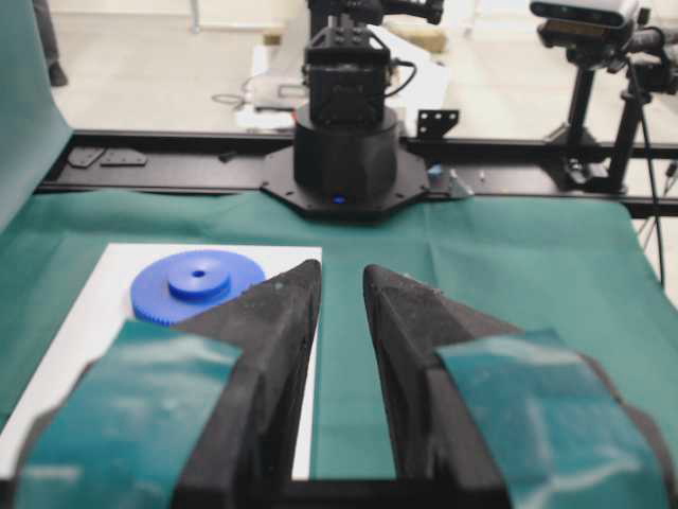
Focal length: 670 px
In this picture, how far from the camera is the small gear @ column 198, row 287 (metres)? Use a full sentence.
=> The distance from the camera to the small gear @ column 198, row 287 is 0.506 meters.
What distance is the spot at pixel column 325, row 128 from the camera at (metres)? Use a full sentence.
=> Judging by eye, the spot at pixel column 325, row 128 is 0.662 meters from the camera.
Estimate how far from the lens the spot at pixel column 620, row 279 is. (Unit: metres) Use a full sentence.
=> The camera is separated from the spot at pixel column 620, row 279 by 0.583 meters.
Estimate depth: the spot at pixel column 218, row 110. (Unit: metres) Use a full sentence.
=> Relative to the camera, the spot at pixel column 218, row 110 sits at a depth of 3.032 meters.
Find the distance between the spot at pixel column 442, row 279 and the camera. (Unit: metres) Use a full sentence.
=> The picture puts the spot at pixel column 442, row 279 at a depth of 0.573 meters.
